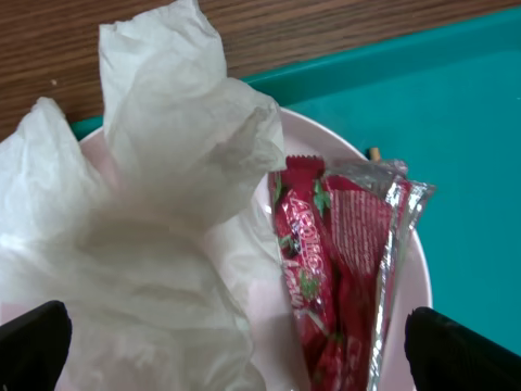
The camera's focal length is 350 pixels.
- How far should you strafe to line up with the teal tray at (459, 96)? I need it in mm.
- Right by 106 mm
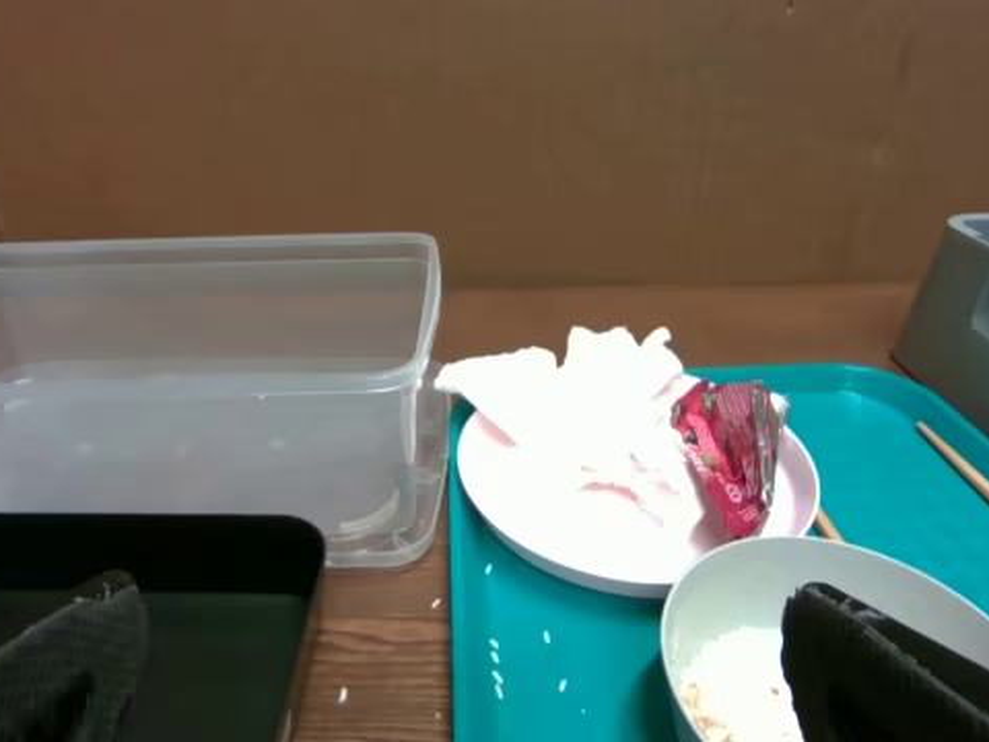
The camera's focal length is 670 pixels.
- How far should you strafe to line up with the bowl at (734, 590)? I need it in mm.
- Right by 108 mm
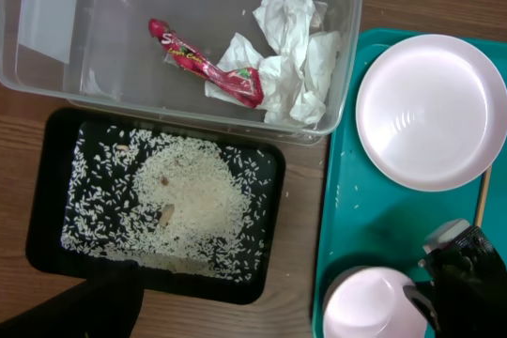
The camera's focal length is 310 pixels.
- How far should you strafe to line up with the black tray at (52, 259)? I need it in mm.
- Left by 292 mm
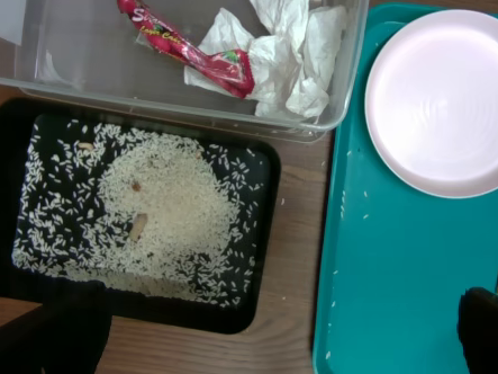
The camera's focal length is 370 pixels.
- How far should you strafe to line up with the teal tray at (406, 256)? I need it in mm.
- Right by 126 mm
